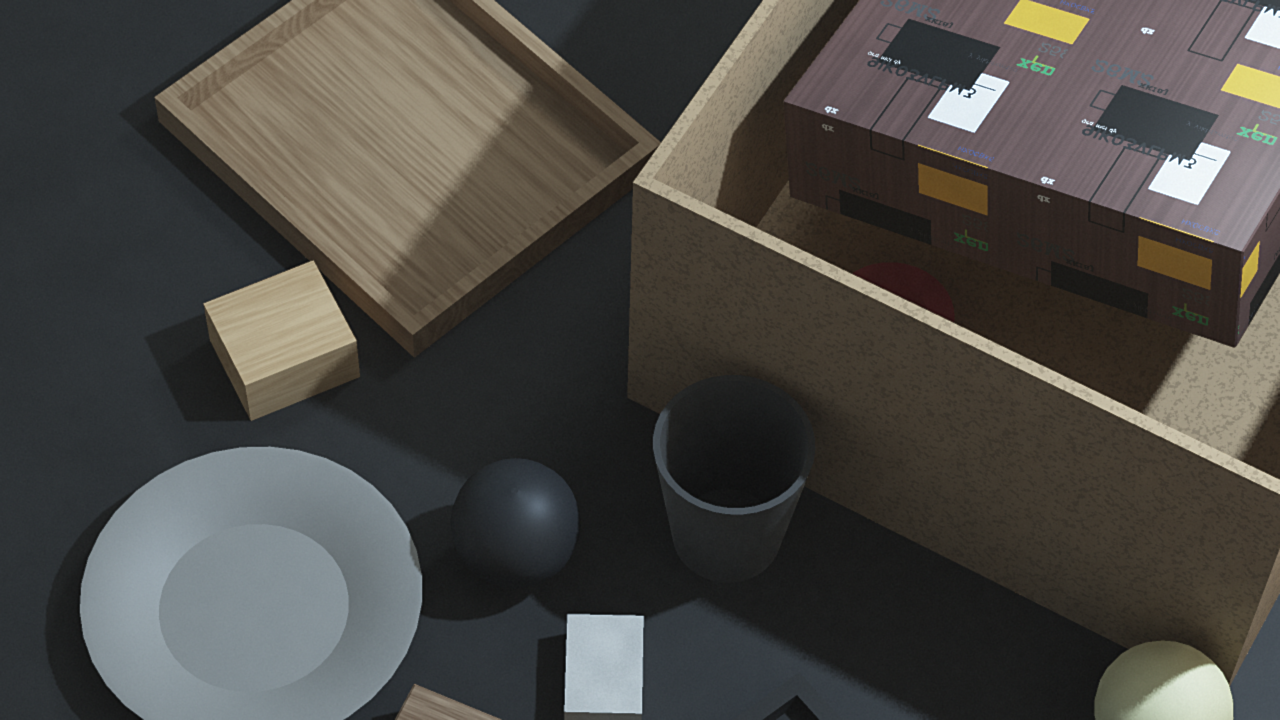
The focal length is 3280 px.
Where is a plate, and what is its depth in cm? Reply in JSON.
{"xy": [251, 590], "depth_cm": 144.0}
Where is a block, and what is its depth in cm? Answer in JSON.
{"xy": [282, 340], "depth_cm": 147.8}
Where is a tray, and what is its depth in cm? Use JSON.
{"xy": [408, 148], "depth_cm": 157.1}
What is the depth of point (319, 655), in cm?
142.4
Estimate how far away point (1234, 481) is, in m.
1.293
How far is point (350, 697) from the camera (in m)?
1.401
